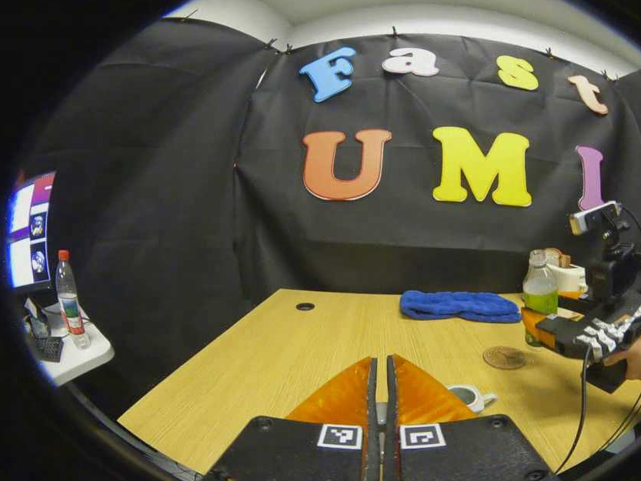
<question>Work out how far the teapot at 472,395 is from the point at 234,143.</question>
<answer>103.7cm.</answer>
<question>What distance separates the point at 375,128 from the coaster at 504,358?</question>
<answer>84.5cm.</answer>
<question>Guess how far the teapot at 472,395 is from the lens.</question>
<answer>19.1cm.</answer>
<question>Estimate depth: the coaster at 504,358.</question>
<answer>30.7cm.</answer>
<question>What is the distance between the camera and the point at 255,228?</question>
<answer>87.5cm.</answer>
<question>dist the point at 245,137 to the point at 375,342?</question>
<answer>90.1cm.</answer>
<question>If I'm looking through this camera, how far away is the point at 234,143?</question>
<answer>84.0cm.</answer>
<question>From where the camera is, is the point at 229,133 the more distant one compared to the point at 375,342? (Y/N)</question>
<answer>Y.</answer>
